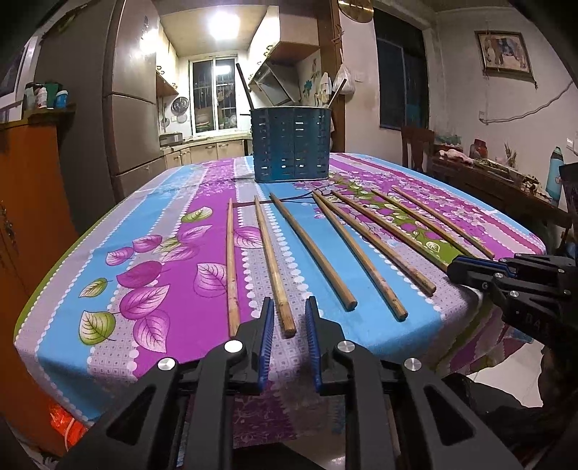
Say whether the point at <178, 264> sits closer to the lens than the point at <297, 63> does. Answer yes or no.
Yes
Give the depth of the point at <409, 99> relative to the camera.
1.62 meters
Looking at this photo, is the point at <247, 376> or the point at <220, 262> farther from where the picture was taken?
The point at <220, 262>
Which is closer: the point at <314, 105>, the point at <187, 102>?
The point at <314, 105>
distance the point at <409, 99> and the point at <220, 262>
2.42 meters
